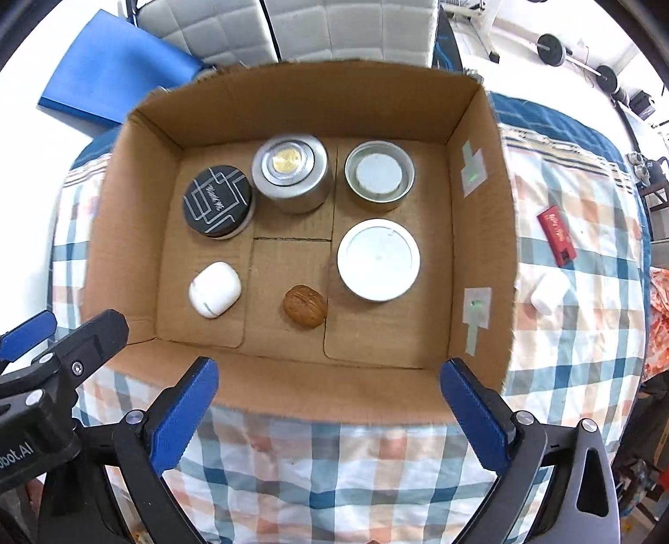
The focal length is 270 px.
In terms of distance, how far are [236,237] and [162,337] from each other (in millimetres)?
145

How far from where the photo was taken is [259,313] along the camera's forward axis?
252 millimetres

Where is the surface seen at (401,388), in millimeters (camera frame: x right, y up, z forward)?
(51, -87, 184)

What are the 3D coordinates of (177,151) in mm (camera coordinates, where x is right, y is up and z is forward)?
(-192, 152, 268)

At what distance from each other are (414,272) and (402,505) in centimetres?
27.0

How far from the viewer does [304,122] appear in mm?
241

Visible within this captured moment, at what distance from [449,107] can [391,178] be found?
0.298 feet

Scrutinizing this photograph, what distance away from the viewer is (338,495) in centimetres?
22.2

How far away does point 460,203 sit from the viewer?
0.739 ft

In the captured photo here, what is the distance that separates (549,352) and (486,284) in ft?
0.543

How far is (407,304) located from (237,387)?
0.533 feet

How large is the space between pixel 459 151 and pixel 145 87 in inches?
28.71

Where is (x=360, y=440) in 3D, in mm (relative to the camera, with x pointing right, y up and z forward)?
(27, -169, 231)

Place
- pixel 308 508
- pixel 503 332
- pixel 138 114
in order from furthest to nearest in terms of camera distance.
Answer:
1. pixel 308 508
2. pixel 138 114
3. pixel 503 332

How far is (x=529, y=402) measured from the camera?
219 millimetres

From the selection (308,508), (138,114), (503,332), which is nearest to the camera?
(503,332)

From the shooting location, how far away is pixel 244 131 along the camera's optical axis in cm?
25.2

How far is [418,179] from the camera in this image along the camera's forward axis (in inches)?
9.90

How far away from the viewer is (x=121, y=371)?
0.479ft

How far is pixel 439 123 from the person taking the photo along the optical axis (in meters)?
0.219

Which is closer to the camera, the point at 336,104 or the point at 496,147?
the point at 496,147

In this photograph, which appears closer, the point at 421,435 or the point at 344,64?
the point at 344,64

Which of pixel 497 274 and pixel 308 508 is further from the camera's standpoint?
pixel 308 508
